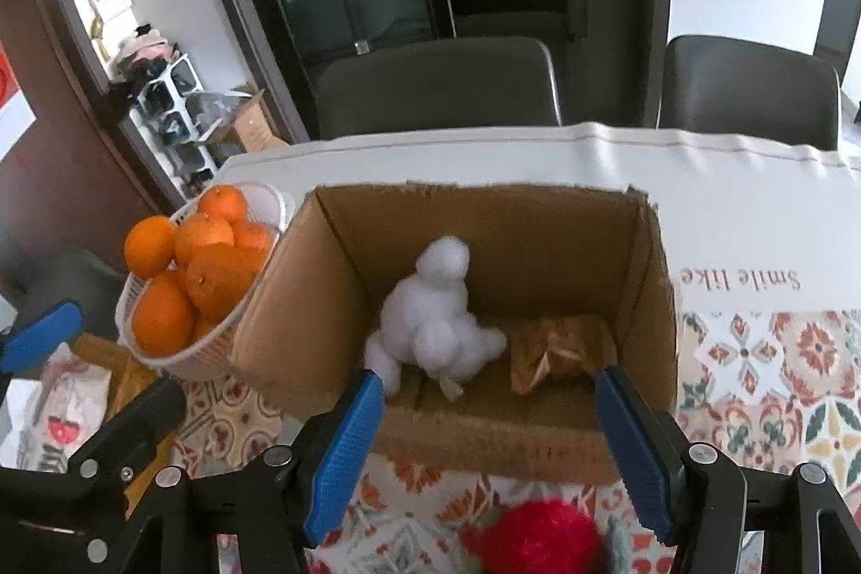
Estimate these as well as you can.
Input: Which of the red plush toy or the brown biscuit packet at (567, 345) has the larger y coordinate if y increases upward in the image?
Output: the brown biscuit packet
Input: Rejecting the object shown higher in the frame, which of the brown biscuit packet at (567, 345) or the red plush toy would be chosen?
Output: the red plush toy
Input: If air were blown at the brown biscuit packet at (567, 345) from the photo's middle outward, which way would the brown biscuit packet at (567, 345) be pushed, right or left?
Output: right
